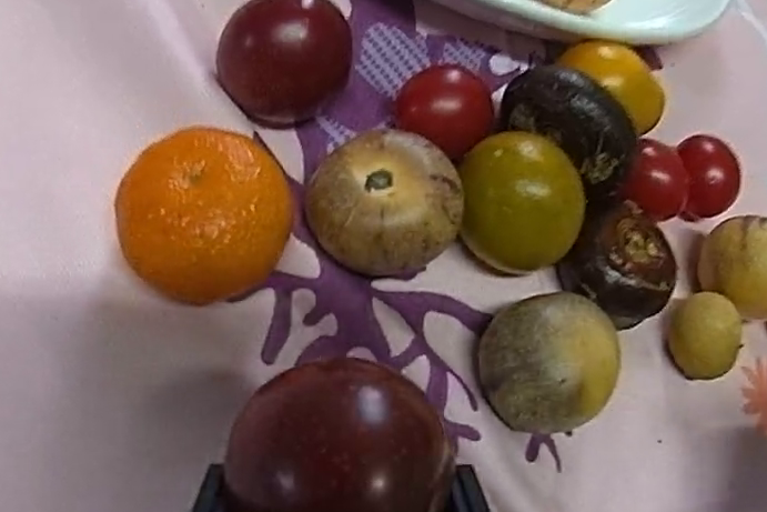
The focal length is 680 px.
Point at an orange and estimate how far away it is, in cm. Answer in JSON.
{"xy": [204, 206], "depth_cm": 15.8}
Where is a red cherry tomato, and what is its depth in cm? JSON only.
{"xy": [445, 101], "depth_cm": 19.6}
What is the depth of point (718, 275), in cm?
20.9
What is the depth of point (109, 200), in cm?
18.3
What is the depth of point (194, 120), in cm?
19.4
